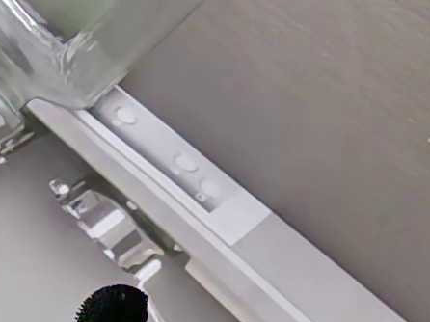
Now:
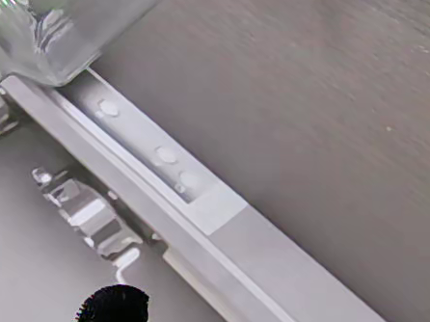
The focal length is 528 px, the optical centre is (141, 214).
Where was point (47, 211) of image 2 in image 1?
[67, 224]
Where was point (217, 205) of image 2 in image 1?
[239, 213]
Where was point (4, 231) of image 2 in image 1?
[22, 244]
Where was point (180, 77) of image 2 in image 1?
[201, 85]
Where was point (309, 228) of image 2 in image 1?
[336, 237]
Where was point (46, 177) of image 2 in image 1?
[64, 189]
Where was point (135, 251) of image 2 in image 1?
[156, 262]
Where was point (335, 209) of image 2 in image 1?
[366, 219]
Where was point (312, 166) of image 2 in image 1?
[343, 176]
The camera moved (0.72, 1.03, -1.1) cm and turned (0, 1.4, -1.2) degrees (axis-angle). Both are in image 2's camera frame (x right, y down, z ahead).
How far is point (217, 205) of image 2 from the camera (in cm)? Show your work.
In image 1: (239, 213)
Lens distortion: small
With the camera's turn undone = (239, 213) rotated by (0, -1.4, 1.2) degrees = (226, 215)
Parallax in y = 215 - 205 = 10 px
Pixels from centre = 215 - 214 = 1 px
Depth = (focal length * move down - pixels from centre * move ahead) / parallax = (528 * 1.03 - 1 * (-1.1)) / 10 = (543.84 - (-1.1)) / 10 = 544.94 / 10 = 54.5 cm
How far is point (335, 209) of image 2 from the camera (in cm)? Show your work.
In image 1: (366, 219)
Lens distortion: small
With the camera's turn undone = (366, 219) rotated by (0, -1.4, 1.2) degrees = (351, 223)
Parallax in x = 351 - 335 = 16 px
Pixels from centre = 351 - 141 = 210 px
Depth = (focal length * move right - pixels from centre * move ahead) / parallax = (528 * 0.72 - 210 * (-1.1)) / 16 = (380.16 - (-231)) / 16 = 611.16 / 16 = 38.2 cm
